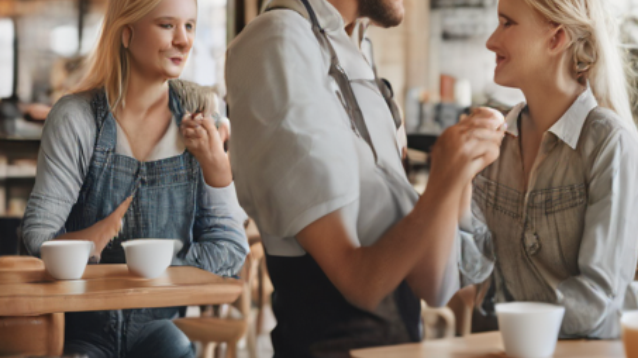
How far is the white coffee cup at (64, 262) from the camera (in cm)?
211.5
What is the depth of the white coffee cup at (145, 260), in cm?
213.7
